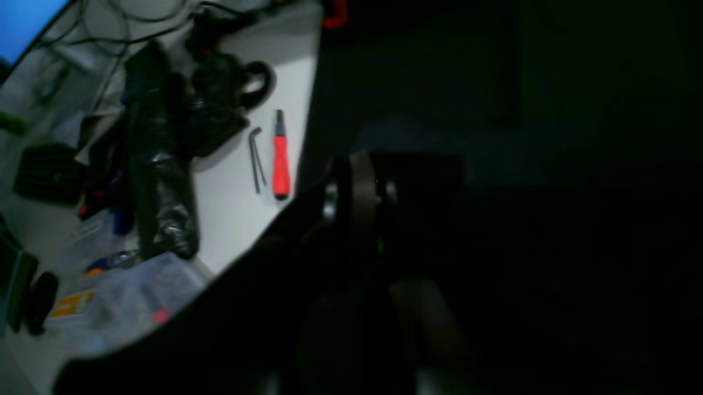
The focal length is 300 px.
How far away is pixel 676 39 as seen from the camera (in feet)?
0.637

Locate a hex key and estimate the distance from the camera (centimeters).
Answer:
(255, 158), 38.5 centimeters

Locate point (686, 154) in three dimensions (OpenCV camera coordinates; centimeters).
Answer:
(19.9, -2.8, 17.7)

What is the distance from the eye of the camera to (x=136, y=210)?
16.57 inches

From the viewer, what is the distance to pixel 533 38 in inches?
9.61

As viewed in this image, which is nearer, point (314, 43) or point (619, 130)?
point (619, 130)

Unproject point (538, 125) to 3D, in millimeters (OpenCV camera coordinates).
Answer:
(136, -57, 224)

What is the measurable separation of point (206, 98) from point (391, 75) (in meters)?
0.278

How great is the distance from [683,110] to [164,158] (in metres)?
0.541

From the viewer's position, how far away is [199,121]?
426 mm

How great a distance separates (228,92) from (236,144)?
7.3cm

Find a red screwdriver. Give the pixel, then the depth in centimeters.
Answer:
(280, 164), 33.6 centimeters

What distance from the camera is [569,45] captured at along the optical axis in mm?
228

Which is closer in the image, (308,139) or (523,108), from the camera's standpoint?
(523,108)

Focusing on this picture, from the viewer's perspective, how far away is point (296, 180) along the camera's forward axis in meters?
0.332

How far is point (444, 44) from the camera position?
286 mm

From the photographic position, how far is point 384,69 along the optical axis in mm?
314

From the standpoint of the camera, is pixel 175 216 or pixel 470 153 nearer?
pixel 470 153

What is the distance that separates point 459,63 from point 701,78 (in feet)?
0.525
